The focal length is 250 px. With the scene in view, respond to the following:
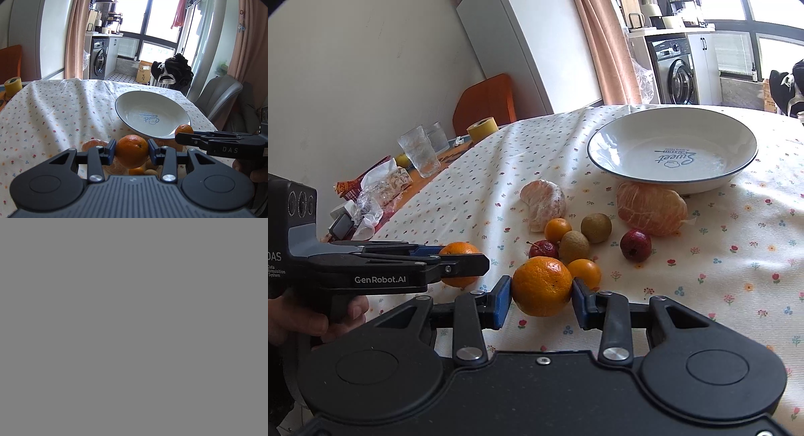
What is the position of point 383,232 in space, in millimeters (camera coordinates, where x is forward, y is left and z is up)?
(412, 309, -21)

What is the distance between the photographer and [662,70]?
132.1cm

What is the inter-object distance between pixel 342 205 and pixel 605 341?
729 mm

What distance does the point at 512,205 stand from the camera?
12.63 inches

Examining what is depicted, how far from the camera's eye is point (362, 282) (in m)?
0.12

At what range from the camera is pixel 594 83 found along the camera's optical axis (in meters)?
1.13

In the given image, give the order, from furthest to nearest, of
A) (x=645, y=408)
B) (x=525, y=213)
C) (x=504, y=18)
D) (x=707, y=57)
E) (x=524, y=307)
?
(x=707, y=57)
(x=504, y=18)
(x=525, y=213)
(x=524, y=307)
(x=645, y=408)

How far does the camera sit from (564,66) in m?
1.01

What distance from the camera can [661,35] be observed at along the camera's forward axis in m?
1.22

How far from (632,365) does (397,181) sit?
68.2cm

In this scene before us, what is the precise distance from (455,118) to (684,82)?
1.67m

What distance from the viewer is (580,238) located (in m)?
0.20

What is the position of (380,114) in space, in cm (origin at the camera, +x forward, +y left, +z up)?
(107.5, 90.0, 58.9)

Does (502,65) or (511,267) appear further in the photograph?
(502,65)

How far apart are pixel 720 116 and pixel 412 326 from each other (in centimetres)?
37.8

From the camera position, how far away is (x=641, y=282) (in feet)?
0.56

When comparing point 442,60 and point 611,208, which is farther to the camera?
point 442,60

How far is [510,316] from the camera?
0.618 feet

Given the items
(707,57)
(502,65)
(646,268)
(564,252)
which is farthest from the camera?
(707,57)

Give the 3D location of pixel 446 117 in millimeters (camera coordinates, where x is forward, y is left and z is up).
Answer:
(1316, 570, 618)

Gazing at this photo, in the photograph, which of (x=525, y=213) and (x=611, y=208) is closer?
(x=611, y=208)

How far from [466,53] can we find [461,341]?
5.285 feet

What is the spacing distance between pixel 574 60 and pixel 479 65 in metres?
0.62
